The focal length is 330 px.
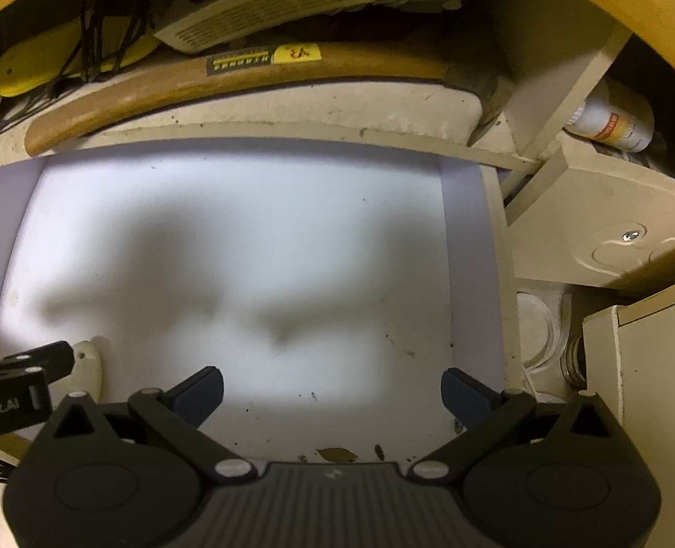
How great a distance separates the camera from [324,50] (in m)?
0.167

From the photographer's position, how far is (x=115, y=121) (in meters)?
0.167

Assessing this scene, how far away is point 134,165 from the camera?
258mm

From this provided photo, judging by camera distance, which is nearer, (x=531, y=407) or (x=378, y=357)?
(x=531, y=407)

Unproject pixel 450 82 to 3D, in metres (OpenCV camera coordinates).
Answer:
(0.075, -0.129, 0.190)

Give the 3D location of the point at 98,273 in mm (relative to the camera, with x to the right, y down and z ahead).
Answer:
(-192, -2, 223)

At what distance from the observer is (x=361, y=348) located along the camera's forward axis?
224 mm

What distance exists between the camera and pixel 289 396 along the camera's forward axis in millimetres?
209

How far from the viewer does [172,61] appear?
189 millimetres

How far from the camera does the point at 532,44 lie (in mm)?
148

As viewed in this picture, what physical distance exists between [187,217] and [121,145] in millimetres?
128

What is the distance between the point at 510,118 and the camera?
0.187m

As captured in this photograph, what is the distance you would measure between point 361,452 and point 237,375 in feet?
0.318

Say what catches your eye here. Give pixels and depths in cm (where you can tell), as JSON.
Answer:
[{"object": "bottle", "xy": [614, 124]}, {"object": "cabinet panel", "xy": [604, 220], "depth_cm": 18.5}, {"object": "dry leaf", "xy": [337, 454], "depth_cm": 19.8}]

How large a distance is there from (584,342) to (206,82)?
0.432m

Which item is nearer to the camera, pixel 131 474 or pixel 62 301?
pixel 131 474

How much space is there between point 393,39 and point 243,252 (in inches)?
7.30

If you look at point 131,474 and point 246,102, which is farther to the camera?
point 246,102
